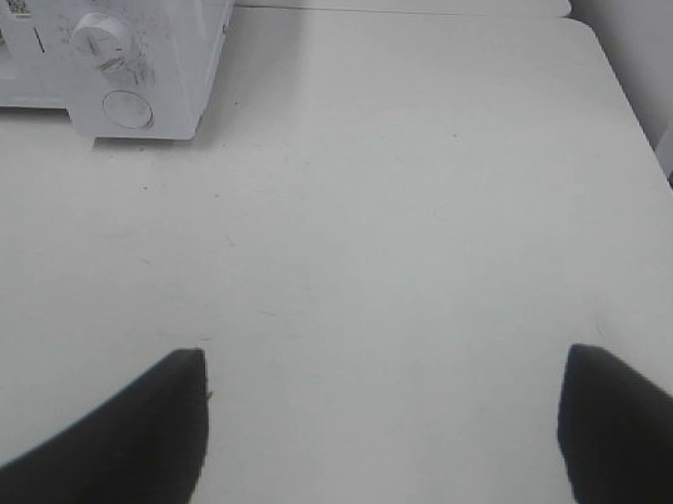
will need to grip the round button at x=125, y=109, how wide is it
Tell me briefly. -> Maybe 3.5cm.
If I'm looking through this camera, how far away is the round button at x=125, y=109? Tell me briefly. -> Close to 49.1cm.
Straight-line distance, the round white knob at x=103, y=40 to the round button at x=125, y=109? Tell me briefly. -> Roughly 7.3cm in a straight line.
